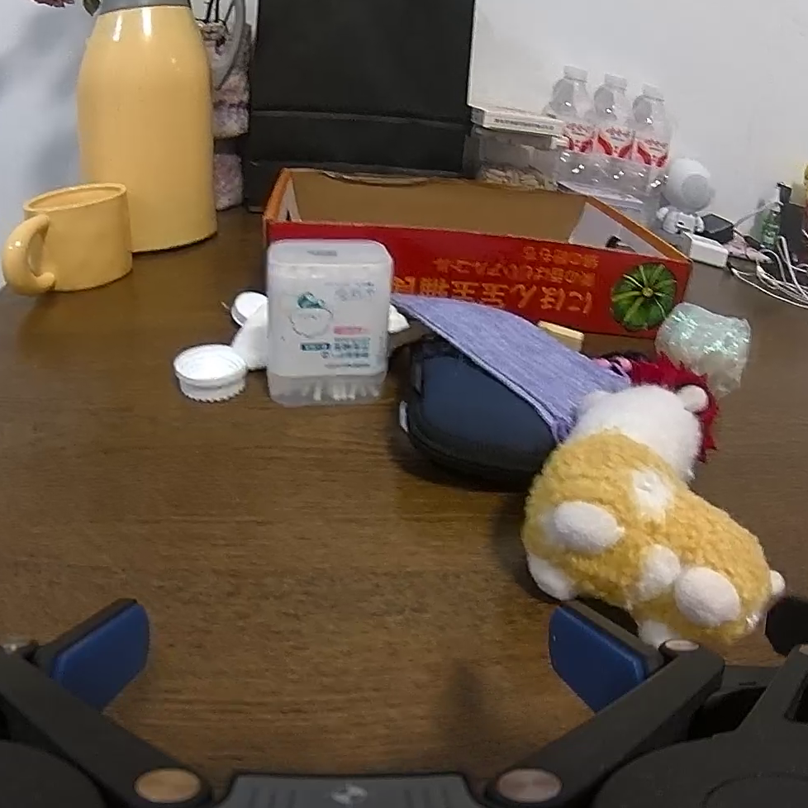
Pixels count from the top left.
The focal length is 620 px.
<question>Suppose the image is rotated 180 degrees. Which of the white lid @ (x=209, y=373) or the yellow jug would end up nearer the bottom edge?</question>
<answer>The yellow jug.</answer>
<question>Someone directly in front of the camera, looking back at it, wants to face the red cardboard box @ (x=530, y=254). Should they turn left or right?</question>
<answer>Left.</answer>
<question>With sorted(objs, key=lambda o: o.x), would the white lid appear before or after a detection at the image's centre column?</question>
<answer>Before.</answer>
